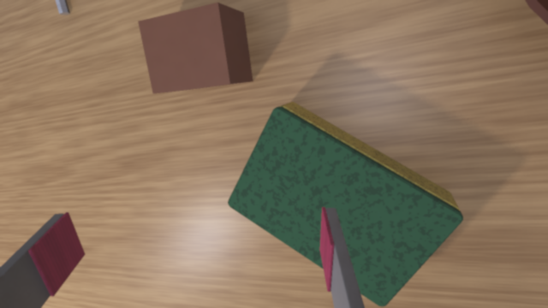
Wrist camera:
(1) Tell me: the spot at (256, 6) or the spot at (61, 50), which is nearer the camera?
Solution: the spot at (256, 6)
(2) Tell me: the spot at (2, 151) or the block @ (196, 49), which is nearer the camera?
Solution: the block @ (196, 49)
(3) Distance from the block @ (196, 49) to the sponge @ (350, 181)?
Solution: about 112 millimeters
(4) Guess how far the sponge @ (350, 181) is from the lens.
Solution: about 165 millimeters
